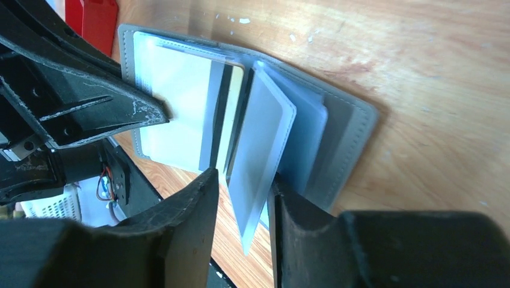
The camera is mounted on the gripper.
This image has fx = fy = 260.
With the gripper held still, toward which side of the image should the grey outer cover near column 353, row 115 be moved to come in line with it?
left

Should the gripper move to the right or to the left in order to pull away from the card holder near column 285, row 125?
left

